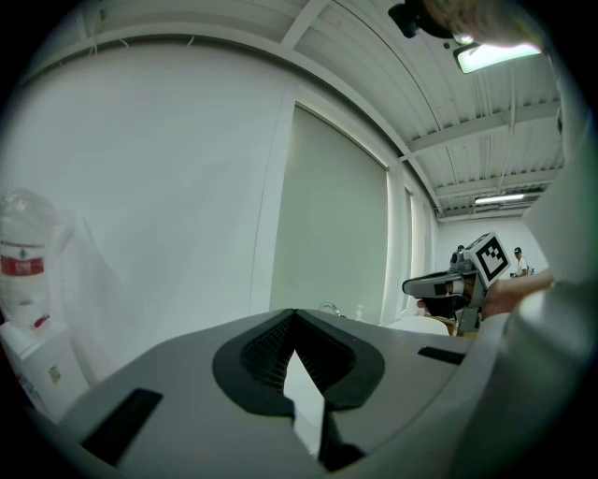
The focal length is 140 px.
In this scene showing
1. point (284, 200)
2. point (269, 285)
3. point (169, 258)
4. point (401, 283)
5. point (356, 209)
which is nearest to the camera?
point (169, 258)

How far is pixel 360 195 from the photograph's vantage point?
1.215 m

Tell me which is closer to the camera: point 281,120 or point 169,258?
point 169,258

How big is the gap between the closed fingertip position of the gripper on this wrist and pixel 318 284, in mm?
876

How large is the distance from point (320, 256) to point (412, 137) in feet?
6.524

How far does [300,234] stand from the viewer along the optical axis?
2.881ft

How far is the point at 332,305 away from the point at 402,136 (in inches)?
84.46

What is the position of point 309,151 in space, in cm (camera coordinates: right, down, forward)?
(9.2, -66.0, 93.9)

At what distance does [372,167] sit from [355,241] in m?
0.932

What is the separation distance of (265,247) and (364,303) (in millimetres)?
1151

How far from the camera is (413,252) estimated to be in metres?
1.932

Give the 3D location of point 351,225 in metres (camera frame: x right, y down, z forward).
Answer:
(0.456, -0.121, 1.133)

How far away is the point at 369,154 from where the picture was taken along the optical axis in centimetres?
136.1

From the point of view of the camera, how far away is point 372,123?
117.6cm

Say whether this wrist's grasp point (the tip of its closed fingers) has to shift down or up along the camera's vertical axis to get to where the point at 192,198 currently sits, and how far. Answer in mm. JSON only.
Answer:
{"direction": "up", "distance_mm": 222}

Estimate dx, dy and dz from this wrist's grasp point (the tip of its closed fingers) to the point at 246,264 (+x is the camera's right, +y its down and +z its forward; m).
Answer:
(-0.230, 0.051, 0.479)

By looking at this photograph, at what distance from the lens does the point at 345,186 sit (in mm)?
1114

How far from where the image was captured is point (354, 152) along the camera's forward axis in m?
1.225

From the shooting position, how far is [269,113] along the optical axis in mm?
653

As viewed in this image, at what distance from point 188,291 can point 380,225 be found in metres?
1.671

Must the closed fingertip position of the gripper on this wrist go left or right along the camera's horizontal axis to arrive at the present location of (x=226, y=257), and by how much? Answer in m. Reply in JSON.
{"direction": "left", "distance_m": 0.302}

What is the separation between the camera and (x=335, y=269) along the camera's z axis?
1.026 m

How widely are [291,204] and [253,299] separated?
0.575 meters

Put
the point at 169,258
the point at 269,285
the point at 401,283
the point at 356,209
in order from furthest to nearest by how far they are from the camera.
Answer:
the point at 401,283 → the point at 356,209 → the point at 269,285 → the point at 169,258

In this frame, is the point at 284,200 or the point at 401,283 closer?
the point at 284,200

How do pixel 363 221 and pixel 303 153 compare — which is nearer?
pixel 303 153

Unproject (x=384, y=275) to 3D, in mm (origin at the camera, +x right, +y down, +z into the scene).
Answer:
(987, 399, 1425)
